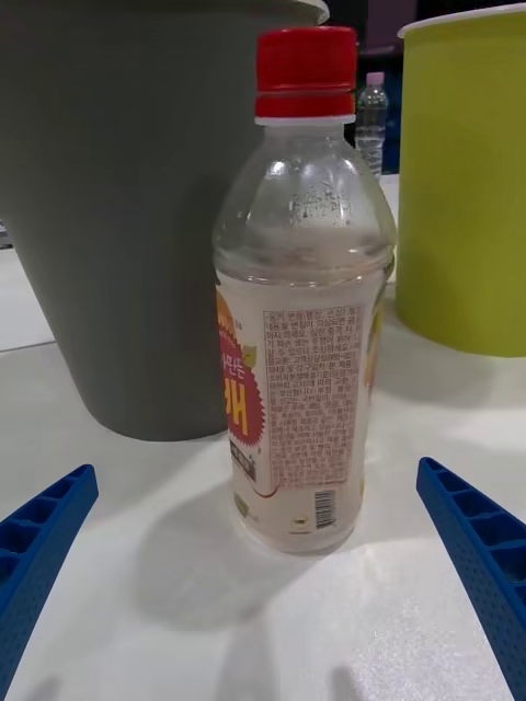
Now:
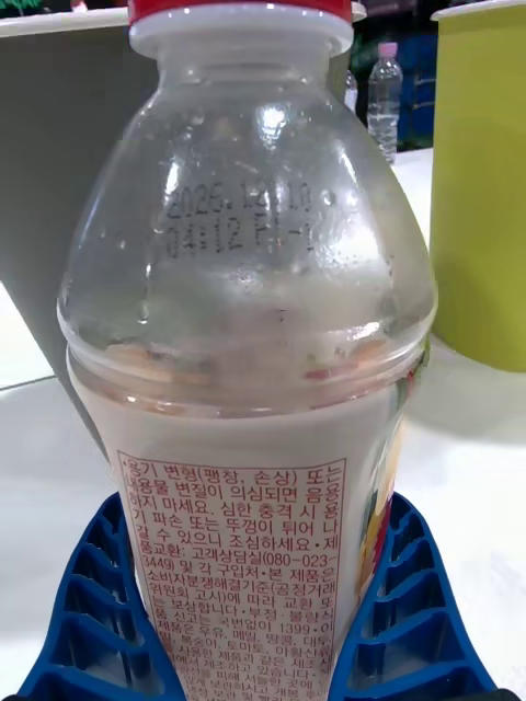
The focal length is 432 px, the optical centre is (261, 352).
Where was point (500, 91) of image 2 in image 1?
[450, 95]
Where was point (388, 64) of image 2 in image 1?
[375, 91]
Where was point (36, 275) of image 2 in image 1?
[38, 209]
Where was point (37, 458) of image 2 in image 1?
[23, 409]
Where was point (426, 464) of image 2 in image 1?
[381, 422]
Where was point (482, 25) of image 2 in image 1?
[435, 39]
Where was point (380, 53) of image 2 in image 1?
[368, 81]
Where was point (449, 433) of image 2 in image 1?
[405, 398]
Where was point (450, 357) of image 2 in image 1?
[413, 340]
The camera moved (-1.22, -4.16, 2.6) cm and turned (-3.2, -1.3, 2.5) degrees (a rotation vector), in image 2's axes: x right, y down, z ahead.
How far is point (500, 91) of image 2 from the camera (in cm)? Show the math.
Same point in image 1: (450, 95)
Lens distortion: small
Corrected for the turn = (450, 95) rotated by (3.2, 1.3, -2.5) degrees = (457, 50)
Parallax in x = 457 - 500 = -43 px
Pixels from centre = 457 - 261 = 196 px
Depth = (focal length * move right - pixels from centre * move ahead) / parallax = (432 * (-1.22) - 196 * 2.6) / (-43) = (-527.04 - 509.6) / (-43) = -1036.64 / (-43) = 24.1 cm
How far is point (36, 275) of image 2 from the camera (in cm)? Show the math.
Same point in image 1: (38, 209)
Lens distortion: small
Corrected for the turn = (38, 209) rotated by (3.2, 1.3, -2.5) degrees = (39, 193)
Parallax in y = 193 - 275 = -82 px
Pixels from centre = 193 - 352 = -159 px
Depth = (focal length * move down - pixels from centre * move ahead) / parallax = (432 * (-4.16) - (-159) * 2.6) / (-82) = (-1797.12 - (-413.4)) / (-82) = -1383.72 / (-82) = 16.9 cm
